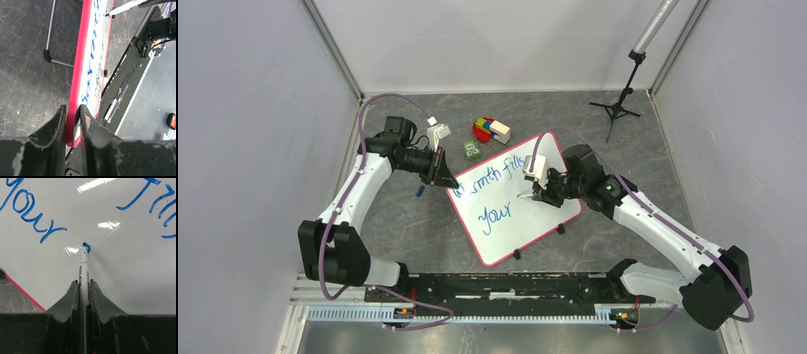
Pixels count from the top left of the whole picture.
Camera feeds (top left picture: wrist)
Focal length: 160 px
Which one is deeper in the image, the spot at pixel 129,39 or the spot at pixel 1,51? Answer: the spot at pixel 129,39
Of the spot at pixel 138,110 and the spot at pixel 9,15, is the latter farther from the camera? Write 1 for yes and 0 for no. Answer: 0
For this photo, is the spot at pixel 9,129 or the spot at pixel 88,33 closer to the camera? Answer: the spot at pixel 88,33
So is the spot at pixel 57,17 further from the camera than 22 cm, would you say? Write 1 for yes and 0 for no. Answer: 1
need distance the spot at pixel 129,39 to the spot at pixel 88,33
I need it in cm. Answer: about 40.9 cm
